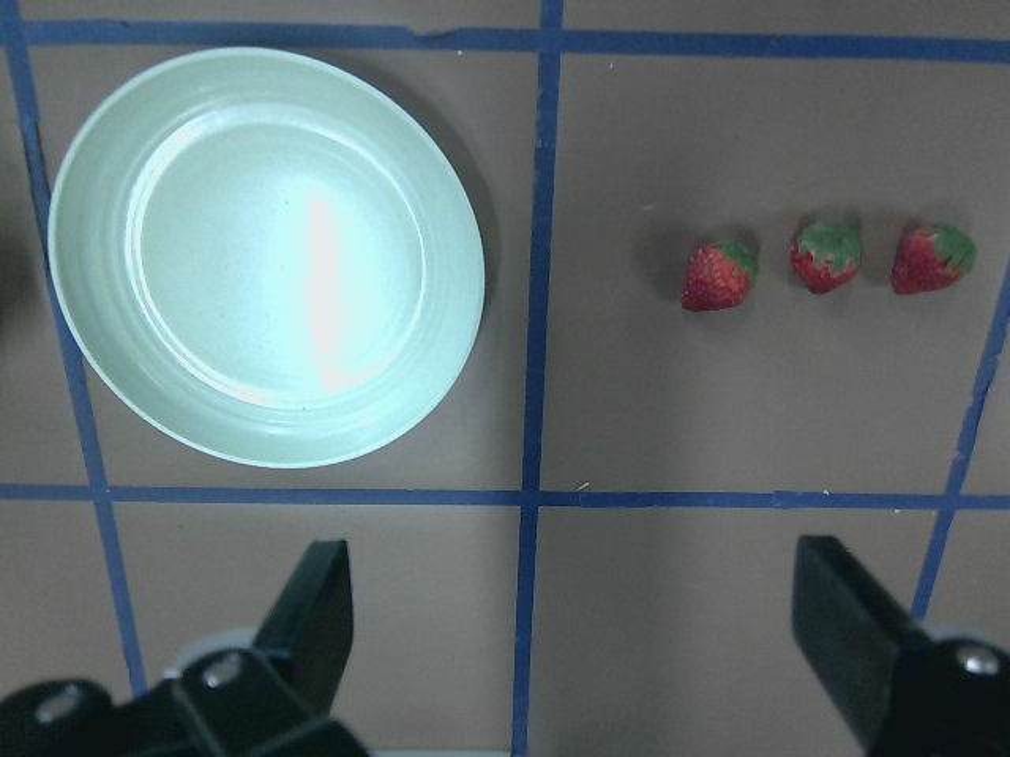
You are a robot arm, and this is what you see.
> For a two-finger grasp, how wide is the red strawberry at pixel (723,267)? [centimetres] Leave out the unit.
3.2
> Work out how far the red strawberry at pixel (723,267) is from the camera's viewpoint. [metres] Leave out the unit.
0.341
